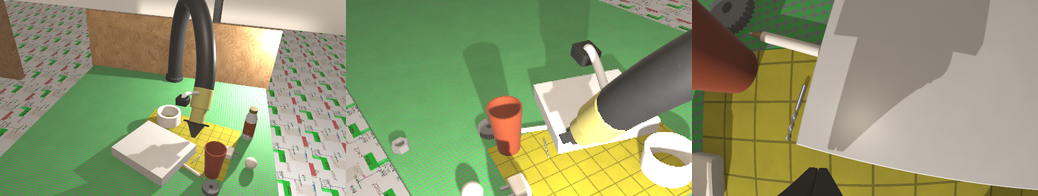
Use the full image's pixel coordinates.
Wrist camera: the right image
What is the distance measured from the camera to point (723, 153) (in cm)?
20.2

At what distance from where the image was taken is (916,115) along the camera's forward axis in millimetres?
159

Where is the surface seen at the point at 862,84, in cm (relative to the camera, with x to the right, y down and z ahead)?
(-0.1, -0.9, 16.3)

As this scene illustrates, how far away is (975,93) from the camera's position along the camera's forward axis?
0.158m

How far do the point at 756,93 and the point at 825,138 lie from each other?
0.095 meters

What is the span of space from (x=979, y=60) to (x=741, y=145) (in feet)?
0.721

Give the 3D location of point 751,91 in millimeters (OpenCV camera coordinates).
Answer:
(-108, -6, 208)

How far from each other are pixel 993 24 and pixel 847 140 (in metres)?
0.145

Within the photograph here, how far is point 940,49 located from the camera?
0.163m

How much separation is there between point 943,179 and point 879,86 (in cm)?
10.3

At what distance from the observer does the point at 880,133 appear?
158 mm

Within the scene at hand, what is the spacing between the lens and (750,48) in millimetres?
214

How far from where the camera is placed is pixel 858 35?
0.549 feet

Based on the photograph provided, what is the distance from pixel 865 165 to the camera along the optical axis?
0.195 meters

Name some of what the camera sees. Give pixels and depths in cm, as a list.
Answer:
- box [945, 74]: 16.1 cm
- gear [738, 9]: 20.4 cm
- cup [694, 50]: 11.3 cm
- pen [788, 43]: 20.1 cm
- charger [705, 176]: 17.6 cm
